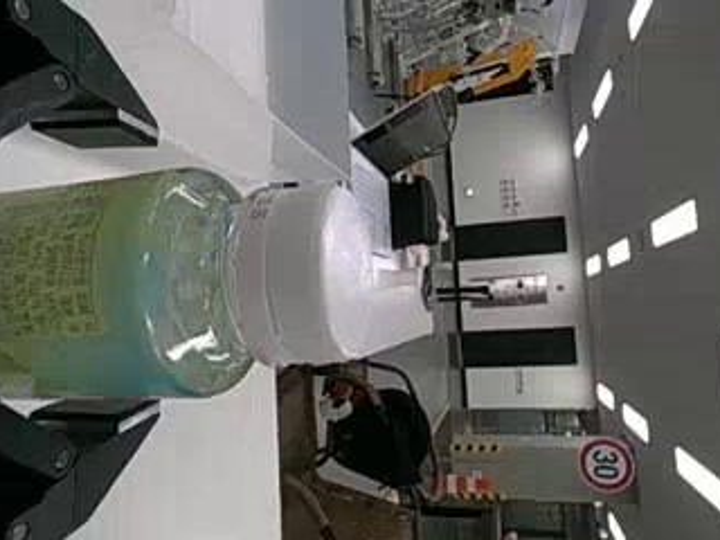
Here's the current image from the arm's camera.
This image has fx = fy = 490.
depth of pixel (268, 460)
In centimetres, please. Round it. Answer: I'd say 43 cm.
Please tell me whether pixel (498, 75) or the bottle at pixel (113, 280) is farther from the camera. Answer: Probably pixel (498, 75).
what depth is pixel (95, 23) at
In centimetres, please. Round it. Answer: Approximately 22 cm.
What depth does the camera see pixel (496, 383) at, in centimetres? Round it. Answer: Estimated at 692 cm.
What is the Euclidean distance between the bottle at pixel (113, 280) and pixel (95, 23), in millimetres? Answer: 182 mm
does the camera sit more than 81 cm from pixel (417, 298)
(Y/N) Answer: Y.
